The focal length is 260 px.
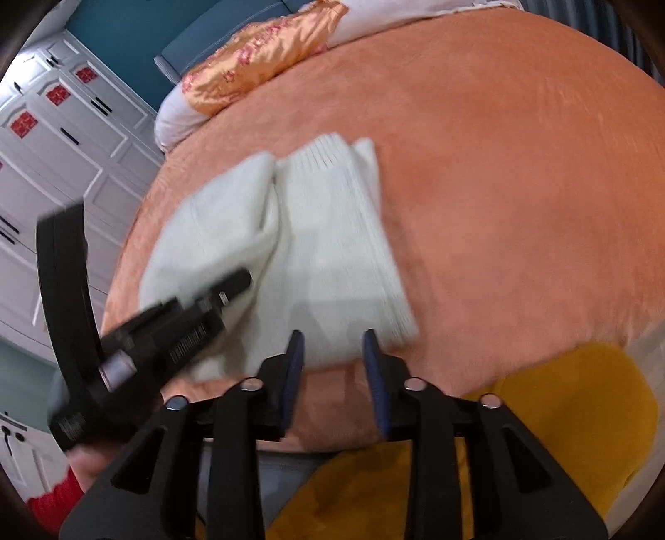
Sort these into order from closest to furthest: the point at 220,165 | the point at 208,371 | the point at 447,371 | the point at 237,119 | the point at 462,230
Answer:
the point at 447,371, the point at 462,230, the point at 208,371, the point at 220,165, the point at 237,119

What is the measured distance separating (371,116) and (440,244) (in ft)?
0.77

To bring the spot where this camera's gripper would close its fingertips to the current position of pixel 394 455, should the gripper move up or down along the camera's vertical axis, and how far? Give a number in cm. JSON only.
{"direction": "down", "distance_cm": 8.9}

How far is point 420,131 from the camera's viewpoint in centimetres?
25.6

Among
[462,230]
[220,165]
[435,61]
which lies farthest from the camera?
[220,165]

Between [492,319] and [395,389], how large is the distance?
11.4 cm

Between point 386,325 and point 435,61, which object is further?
point 435,61

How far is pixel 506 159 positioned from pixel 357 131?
0.643 ft

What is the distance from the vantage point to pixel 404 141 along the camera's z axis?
10.26 inches

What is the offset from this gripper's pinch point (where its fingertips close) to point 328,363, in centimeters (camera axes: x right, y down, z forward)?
(-0.4, 3.3, 5.2)

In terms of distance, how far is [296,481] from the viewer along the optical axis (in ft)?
0.59

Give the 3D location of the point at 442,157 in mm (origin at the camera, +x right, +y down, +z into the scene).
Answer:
(113, -116, 226)

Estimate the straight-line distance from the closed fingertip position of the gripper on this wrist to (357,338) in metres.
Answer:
0.05

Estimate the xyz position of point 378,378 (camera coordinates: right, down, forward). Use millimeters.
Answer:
(17, 39, 86)

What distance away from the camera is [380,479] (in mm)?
131

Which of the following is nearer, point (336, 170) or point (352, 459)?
point (352, 459)

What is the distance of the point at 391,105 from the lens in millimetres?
307

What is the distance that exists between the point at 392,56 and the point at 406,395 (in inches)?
24.26

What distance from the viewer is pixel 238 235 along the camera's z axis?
0.22m

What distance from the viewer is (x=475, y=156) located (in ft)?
0.68

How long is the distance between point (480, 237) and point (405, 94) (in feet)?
0.88

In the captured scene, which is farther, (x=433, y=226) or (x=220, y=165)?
(x=220, y=165)

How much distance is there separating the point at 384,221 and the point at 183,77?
1195 mm

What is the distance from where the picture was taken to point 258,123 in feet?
1.68

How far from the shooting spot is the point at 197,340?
0.392 ft

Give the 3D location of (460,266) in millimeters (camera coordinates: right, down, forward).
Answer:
(97, -3, 177)

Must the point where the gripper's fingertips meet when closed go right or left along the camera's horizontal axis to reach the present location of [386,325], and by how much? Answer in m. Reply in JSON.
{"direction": "right", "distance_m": 0.035}
